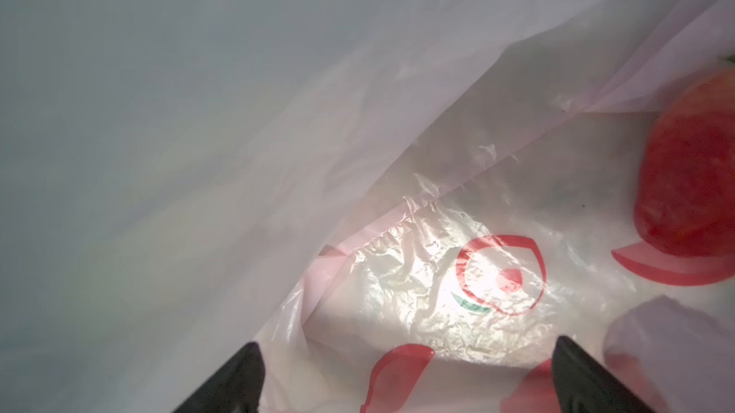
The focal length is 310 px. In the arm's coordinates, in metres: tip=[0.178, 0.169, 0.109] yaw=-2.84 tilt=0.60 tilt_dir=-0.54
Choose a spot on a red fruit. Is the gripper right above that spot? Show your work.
Red fruit: at (724, 168)
Where the gripper would land: (467, 265)
Error right in the picture: about 0.112 m
Error up in the picture: about 0.054 m
Picture right, in the arm's axes = (cos(yaw), sin(yaw)) = (cos(-2.84), sin(-2.84)) = (-0.955, -0.297)
Picture up, in the arm's axes = (-sin(yaw), cos(yaw)) = (0.297, -0.955)
Move = error right * picture right + error up * picture up = 0.112 * (-0.955, -0.297) + 0.054 * (0.297, -0.955) = (-0.091, -0.085) m
New position = tip + move = (0.178, 0.169) + (-0.091, -0.085) = (0.087, 0.084) m
Distance to move = sqrt((-0.091)^2 + (-0.085)^2) = 0.125 m
Lined up (within 0.02 m)? 0.125 >= 0.02, so no
